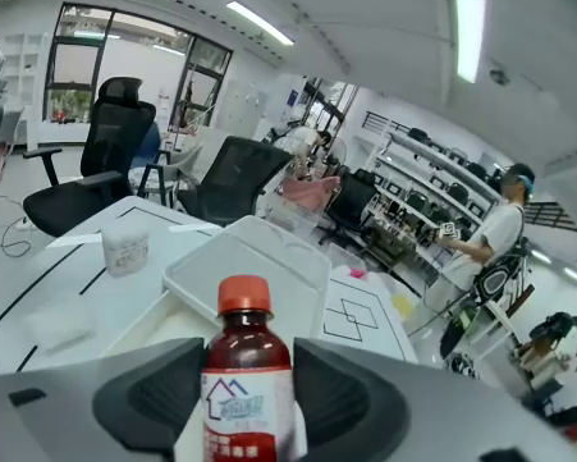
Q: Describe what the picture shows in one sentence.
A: A gripper is at a bottle with a red cap above a white table holding a white tray and a white container, in a room with black chairs, shelves and people in the background.
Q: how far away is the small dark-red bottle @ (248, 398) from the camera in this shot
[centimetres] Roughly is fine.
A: 7 centimeters.
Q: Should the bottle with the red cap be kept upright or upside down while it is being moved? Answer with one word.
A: Upright
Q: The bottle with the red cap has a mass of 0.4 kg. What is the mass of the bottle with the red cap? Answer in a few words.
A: 0.4 kg
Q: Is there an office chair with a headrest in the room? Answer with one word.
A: Yes
